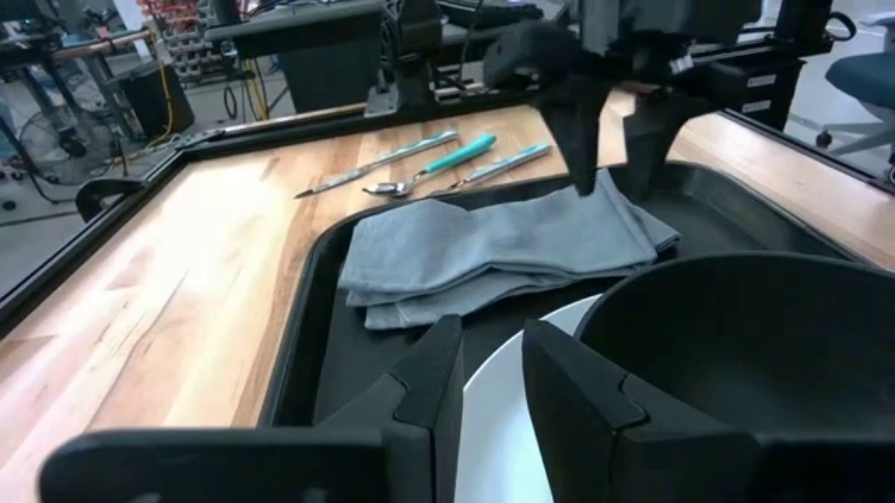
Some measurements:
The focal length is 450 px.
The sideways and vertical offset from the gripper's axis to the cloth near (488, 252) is 1.6 cm to the right and 5.5 cm down.
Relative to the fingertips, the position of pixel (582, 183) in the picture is higher.
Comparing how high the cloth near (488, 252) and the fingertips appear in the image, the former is higher.
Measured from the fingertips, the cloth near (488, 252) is 22.3 cm away.
